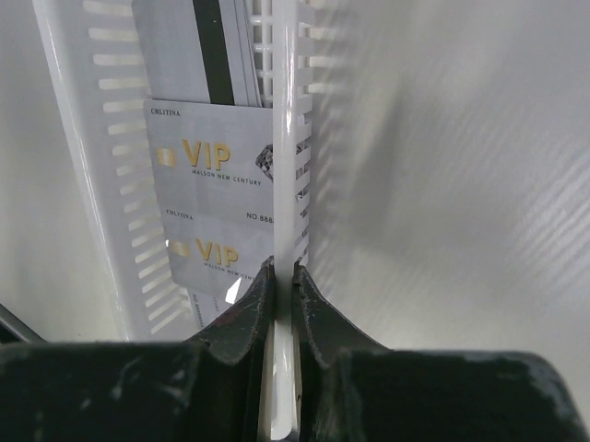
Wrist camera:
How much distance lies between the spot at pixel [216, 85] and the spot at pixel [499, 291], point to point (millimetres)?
139 mm
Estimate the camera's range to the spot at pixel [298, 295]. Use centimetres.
11.0 cm
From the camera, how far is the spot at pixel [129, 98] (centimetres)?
16.5 cm
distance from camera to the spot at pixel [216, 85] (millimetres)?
150 mm
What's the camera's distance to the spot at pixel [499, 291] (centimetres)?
13.7 cm
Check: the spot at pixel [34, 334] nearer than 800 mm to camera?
yes
